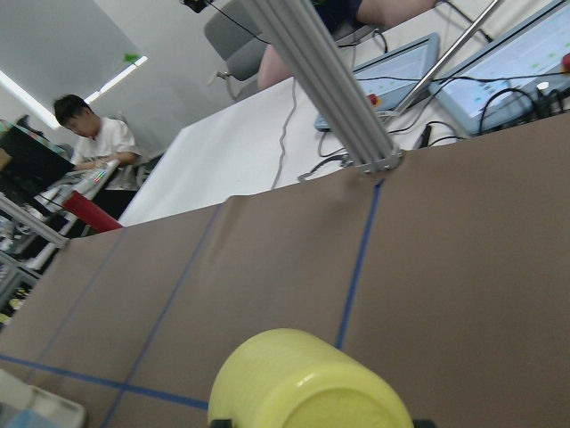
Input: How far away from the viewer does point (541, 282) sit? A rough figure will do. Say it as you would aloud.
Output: three hundred ninety-three millimetres
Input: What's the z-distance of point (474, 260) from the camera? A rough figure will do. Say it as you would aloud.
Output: four hundred forty-nine millimetres
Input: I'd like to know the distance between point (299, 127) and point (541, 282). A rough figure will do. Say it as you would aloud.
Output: eight hundred forty-one millimetres
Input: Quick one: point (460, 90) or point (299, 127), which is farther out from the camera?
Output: point (299, 127)
